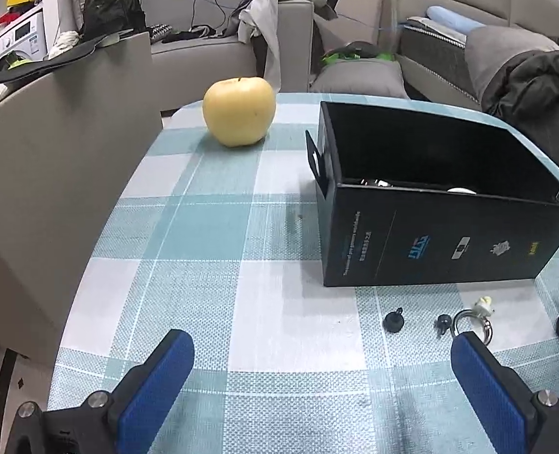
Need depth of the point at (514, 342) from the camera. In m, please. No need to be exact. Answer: ~0.13 m
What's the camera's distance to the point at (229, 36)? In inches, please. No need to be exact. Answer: ~44 in
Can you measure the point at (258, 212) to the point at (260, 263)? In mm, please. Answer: ~51 mm
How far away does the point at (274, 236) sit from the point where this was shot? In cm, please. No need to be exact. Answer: ~21 cm
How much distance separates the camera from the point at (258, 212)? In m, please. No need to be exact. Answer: ~0.23 m
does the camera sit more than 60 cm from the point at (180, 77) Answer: yes
